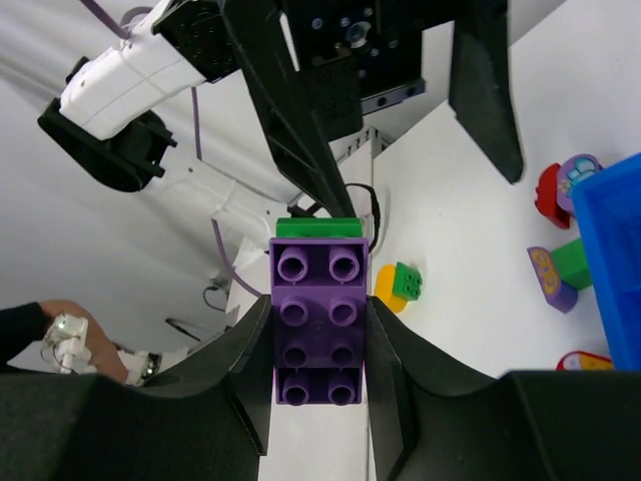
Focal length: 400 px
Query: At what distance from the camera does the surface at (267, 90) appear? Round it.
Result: 0.18 m.
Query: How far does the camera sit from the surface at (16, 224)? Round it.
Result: 1.23 m.
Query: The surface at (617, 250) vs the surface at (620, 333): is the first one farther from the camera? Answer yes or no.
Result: Yes.
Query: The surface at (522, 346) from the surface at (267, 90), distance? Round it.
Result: 0.35 m.
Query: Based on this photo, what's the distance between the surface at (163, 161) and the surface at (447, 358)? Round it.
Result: 0.47 m.
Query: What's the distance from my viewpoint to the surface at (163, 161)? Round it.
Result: 0.48 m.
